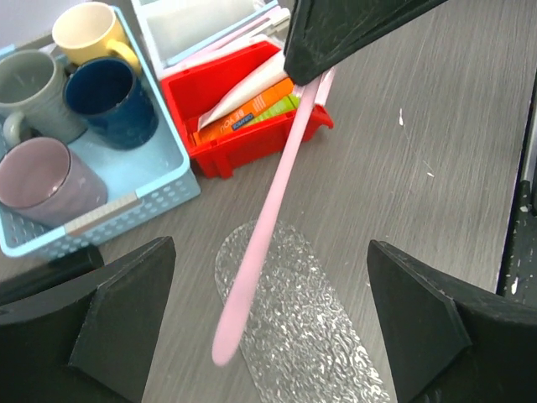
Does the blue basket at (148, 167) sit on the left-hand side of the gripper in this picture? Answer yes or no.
Yes.

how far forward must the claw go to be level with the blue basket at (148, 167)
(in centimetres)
Approx. 26.2 cm.

